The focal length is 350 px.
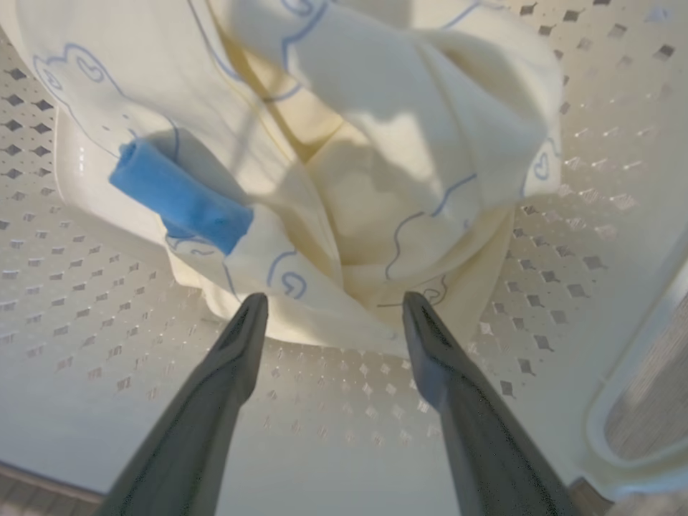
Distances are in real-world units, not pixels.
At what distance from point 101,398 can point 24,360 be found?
0.035 meters

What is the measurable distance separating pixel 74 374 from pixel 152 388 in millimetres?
31

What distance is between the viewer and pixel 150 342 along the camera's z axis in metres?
0.170

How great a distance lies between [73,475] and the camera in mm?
114

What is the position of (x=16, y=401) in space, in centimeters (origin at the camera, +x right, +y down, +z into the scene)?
(-12.2, 5.4, 12.5)

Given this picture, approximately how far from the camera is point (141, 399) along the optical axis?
0.146 metres

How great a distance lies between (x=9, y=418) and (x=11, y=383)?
0.015m

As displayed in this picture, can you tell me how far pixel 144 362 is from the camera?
160 millimetres

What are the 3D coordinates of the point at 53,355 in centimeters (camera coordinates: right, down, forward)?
(-12.4, 4.2, 14.5)

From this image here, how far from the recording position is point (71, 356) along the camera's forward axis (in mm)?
149

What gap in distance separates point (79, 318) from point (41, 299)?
0.019 meters

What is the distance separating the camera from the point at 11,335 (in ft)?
0.464

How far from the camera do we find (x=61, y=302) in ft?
0.535

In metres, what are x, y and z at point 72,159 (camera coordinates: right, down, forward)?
(-0.146, -0.053, 0.181)

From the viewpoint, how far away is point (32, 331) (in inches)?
5.80

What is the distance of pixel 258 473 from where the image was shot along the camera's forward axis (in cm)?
13.3
